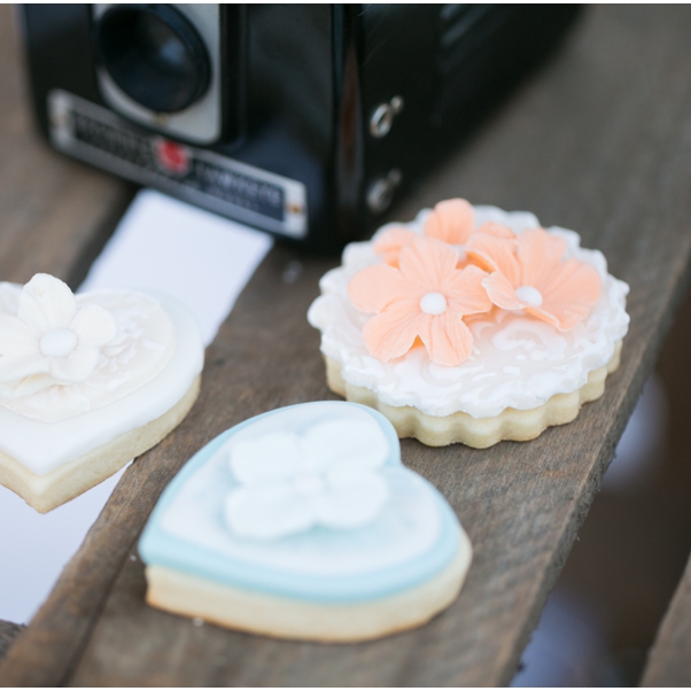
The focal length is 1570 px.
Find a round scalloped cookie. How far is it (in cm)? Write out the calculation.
Position in the image: (502, 340)
Opposite edges: (311, 324), (619, 347)
Span in pixels = √((619 − 311)² + (347 − 324)²) = 309 px
Physical span ≈ 6.7 cm
Depth = focal length × physical span / span in pixels = 1570 × 6.7 / 309 = 34.0 cm
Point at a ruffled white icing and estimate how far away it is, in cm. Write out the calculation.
Position in the image: (497, 349)
Opposite edges: (320, 344), (623, 335)
Span in pixels = √((623 − 320)² + (344 − 335)²) = 303 px
Physical span ≈ 6.6 cm
Depth = focal length × physical span / span in pixels = 1570 × 6.6 / 303 = 34.2 cm
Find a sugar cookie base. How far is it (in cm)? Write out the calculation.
Position in the image: (308, 612)
Opposite edges: (152, 605), (455, 598)
Span in pixels = √((455 − 152)² + (605 − 598)²) = 303 px
Physical span ≈ 5.9 cm
Depth = focal length × physical span / span in pixels = 1570 × 5.9 / 303 = 30.6 cm
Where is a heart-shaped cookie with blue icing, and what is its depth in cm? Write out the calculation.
Position in the image: (305, 532)
Opposite edges: (147, 527), (466, 536)
Span in pixels = √((466 − 147)² + (536 − 527)²) = 319 px
Physical span ≈ 6.3 cm
Depth = focal length × physical span / span in pixels = 1570 × 6.3 / 319 = 31.0 cm
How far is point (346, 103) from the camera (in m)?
0.364
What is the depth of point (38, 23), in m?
0.395
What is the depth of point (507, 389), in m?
0.334
